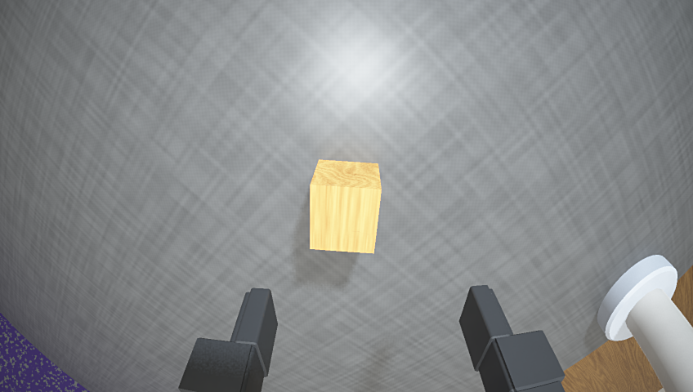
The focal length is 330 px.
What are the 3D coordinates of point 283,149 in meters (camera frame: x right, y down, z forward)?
(-0.032, -0.024, 0.166)

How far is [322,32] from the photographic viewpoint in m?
0.139

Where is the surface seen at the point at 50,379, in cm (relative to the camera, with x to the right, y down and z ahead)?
(-49.8, 30.8, 32.2)

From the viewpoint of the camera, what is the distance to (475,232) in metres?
0.183

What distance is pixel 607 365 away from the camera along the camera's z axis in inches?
61.43

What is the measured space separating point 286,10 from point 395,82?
0.062 metres

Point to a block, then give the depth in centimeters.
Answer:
(344, 206), 14.4 centimeters

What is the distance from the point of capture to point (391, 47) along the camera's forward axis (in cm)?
14.1

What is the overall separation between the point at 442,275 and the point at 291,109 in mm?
136

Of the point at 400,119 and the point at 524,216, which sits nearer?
the point at 400,119

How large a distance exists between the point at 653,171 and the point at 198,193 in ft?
1.002

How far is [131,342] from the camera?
0.864 ft

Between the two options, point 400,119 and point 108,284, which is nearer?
point 400,119

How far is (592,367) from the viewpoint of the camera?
1555 millimetres

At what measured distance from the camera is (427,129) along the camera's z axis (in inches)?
6.21

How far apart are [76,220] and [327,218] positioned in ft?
0.697

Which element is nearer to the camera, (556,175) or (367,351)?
(556,175)

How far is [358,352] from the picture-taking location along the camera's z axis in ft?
0.780
